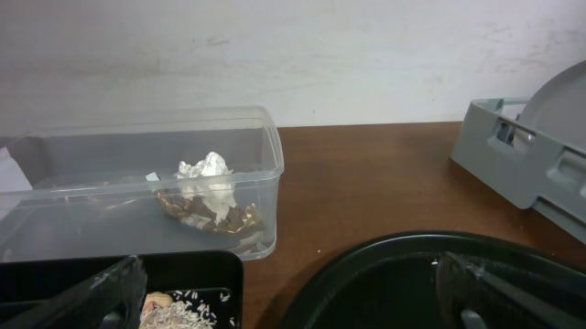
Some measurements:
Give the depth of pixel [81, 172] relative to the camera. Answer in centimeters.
43.0

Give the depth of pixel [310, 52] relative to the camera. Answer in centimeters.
57.2

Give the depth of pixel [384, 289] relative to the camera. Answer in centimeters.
28.4

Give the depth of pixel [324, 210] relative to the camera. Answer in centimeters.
39.3

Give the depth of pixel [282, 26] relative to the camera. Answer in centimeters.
54.2

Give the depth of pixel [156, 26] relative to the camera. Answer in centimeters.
51.0

